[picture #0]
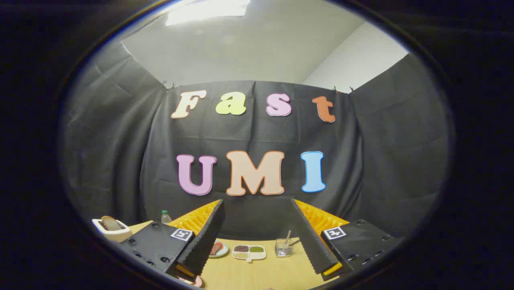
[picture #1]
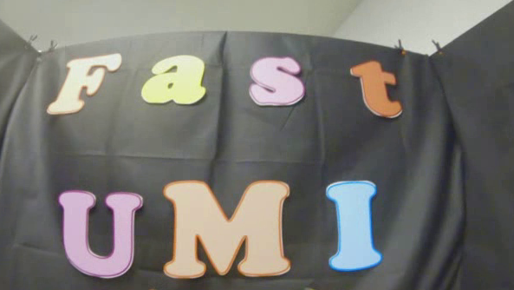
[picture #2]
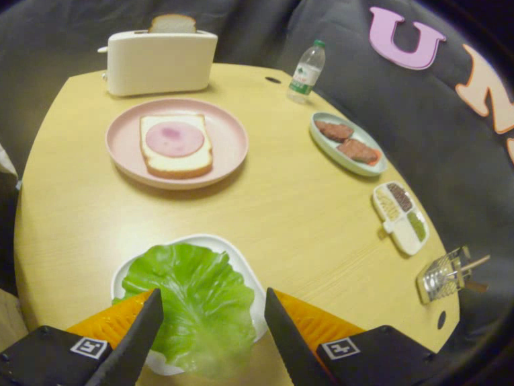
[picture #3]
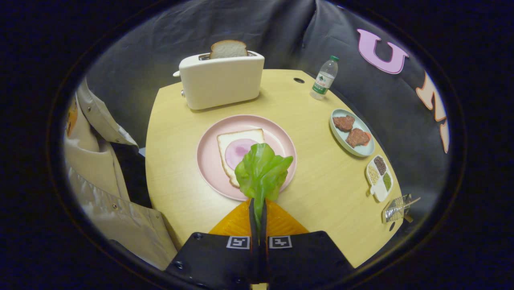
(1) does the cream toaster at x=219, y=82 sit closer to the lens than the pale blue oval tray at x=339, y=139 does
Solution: yes
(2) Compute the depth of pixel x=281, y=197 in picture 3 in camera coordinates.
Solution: roughly 24.0 centimeters
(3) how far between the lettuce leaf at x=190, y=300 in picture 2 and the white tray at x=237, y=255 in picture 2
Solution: roughly 7.5 centimeters
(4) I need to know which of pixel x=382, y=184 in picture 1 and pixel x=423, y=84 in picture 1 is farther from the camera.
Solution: pixel x=423, y=84 in picture 1
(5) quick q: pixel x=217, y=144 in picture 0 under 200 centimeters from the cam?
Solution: yes
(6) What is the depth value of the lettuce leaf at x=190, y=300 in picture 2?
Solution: roughly 14.6 centimeters
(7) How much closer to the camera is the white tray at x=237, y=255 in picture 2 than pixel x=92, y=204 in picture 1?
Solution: 53.6 centimeters
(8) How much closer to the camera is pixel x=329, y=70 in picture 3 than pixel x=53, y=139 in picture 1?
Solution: 50.5 centimeters
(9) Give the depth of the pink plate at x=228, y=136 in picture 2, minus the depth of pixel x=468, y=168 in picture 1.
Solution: -61.2 centimeters
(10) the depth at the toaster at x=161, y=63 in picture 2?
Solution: roughly 31.5 centimeters
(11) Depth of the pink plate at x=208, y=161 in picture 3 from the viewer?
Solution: roughly 24.5 centimeters
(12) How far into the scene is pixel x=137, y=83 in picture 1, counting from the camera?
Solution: roughly 96.3 centimeters
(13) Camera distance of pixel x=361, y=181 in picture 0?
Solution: roughly 85.5 centimeters
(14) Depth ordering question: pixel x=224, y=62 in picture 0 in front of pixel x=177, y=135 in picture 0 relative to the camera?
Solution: no
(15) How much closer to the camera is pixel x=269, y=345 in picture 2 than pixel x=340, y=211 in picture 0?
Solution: 60.4 centimeters
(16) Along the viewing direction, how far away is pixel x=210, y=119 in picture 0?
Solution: roughly 88.9 centimeters
